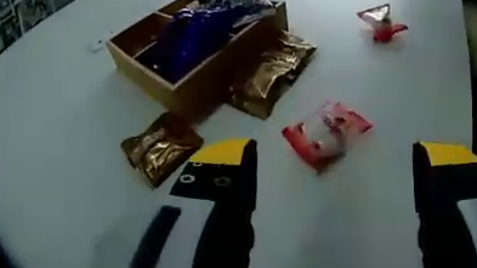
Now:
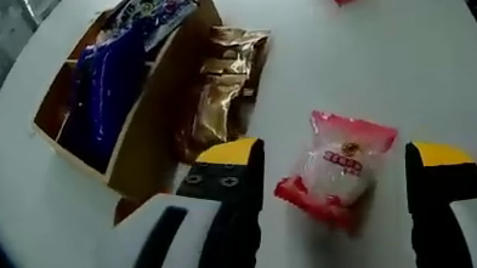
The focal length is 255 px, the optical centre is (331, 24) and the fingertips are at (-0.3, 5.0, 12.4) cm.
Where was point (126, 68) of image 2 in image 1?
[216, 31]
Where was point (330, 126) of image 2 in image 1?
[334, 106]
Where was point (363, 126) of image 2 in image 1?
[353, 115]
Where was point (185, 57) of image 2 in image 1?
[255, 41]
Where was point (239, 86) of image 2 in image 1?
[286, 70]
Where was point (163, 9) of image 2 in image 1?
[251, 5]
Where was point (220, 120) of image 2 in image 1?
[265, 86]
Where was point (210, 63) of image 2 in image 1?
[271, 51]
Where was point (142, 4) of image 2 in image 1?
out of view
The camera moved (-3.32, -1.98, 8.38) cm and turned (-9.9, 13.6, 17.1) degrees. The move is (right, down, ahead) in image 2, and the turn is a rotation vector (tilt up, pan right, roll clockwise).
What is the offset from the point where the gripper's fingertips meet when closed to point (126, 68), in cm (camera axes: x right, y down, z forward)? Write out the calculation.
Match in image 1: (216, 31)
Lens distortion: too large to triangulate
Estimated depth ~ 13.0 cm
Right of the camera ~ -13.9 cm
Down from the camera ~ 3.0 cm
Offset = (right, down, depth) - fingertips = (-13.9, 3.0, 13.0) - (-0.3, 5.0, 12.4) = (-13.6, -2.0, 0.6) cm
Would the fingertips close on that exact spot? no
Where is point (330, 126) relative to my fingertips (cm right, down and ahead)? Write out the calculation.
Match in image 1: (334, 106)
Lens distortion: small
Corrected for the turn = (334, 106) rotated by (9.9, -13.6, -17.1) degrees = (292, 65)
Parallax in y = 65 - 126 = -61 px
Pixels from centre = 65 - 24 = 41 px
Depth = (focal length * move down - pixels from centre * move ahead) / parallax = (255 * (-1.98) - 41 * 8.38) / (-61) = (-504.9 - 343.58) / (-61) = -848.48 / (-61) = 13.9 cm
Right of the camera ~ 0.0 cm
Down from the camera ~ 5.9 cm
Offset = (right, down, depth) - fingertips = (0.0, 5.9, 13.9) - (-0.3, 5.0, 12.4) = (0.3, 0.9, 1.5) cm
Would the fingertips close on that exact spot? maybe
